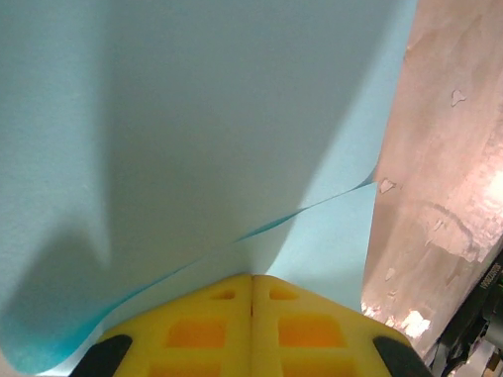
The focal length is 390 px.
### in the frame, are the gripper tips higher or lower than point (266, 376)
The gripper tips are higher in the frame.

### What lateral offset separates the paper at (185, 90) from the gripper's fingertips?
The lateral move that lines the hand up with the paper at (185, 90) is 1.1cm to the left.

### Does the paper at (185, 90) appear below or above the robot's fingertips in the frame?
The paper at (185, 90) appears above the robot's fingertips in the frame.

